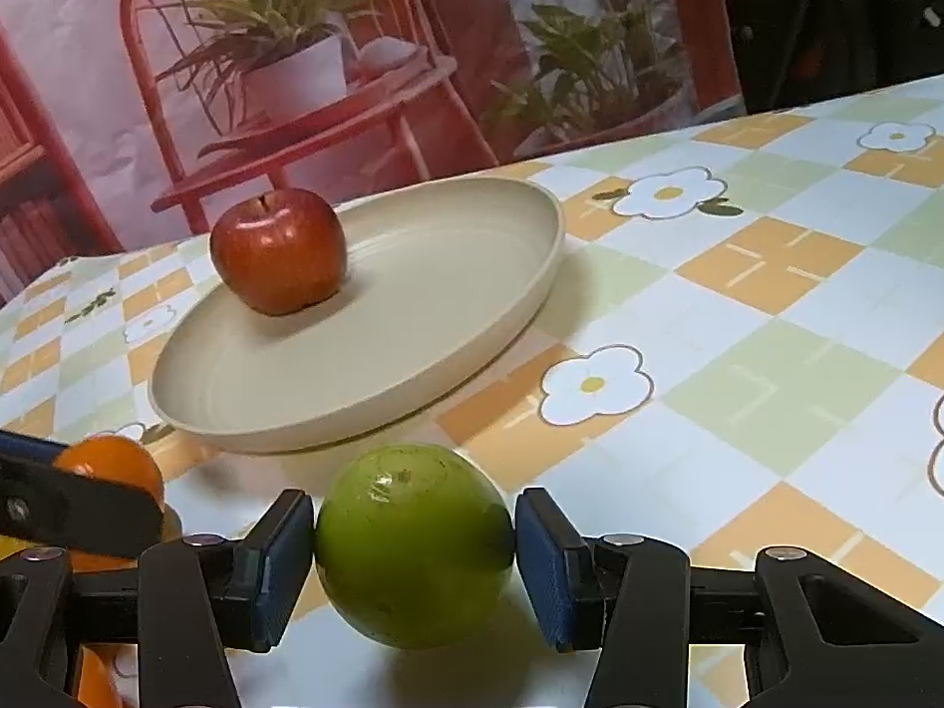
Prompt: If you cut out the small orange at (113, 456) and the green fruit at (412, 529) and pasted them in a row keeping their left-to-right order, which would be leftmost, the small orange at (113, 456) or the green fruit at (412, 529)?
Response: The small orange.

Prompt: Scrolling through this picture from its upper end, which of the green fruit at (412, 529) or the red apple at (279, 249) do you come across first?
Response: The red apple.

Prompt: Which way would a fan aimed from the small orange at (113, 456) at the red apple at (279, 249) push the air, right or left as seen by the camera?
Response: Right.

Prompt: To set a cup down right next to the red apple at (279, 249), which side of the image should it go on, left or right?
Response: Left.

